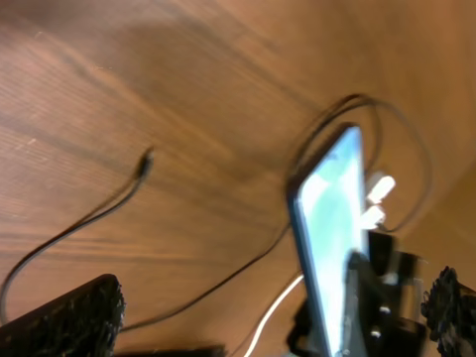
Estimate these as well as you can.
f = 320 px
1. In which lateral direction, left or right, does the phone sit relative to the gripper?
right
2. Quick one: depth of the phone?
15.9 cm
